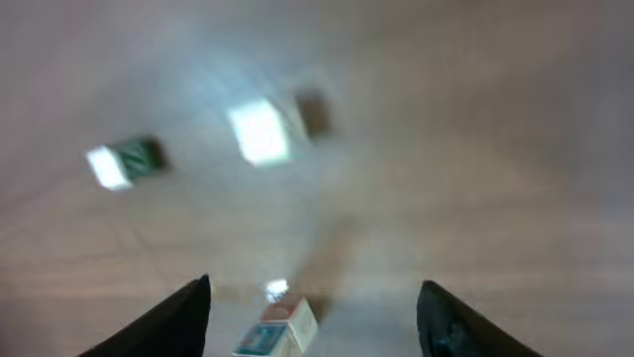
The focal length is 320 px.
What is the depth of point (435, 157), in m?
0.178
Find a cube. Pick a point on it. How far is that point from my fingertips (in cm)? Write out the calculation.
Where the fingertips would meet: pixel (313, 295), depth ≈ 9.5 cm
Cube: pixel (289, 311), depth ≈ 23.7 cm
Ahead = object depth - fingertip depth = 23.7 - 9.5 = 14.2 cm
Right of the fingertips ≈ -1.8 cm
Down from the fingertips ≈ 6.4 cm
Distance = sqrt(ahead^2 + right^2 + down^2) = sqrt(14.2^2 + (-1.8)^2 + 6.4^2) = 15.7 cm
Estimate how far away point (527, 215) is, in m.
0.169
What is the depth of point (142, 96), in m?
0.248
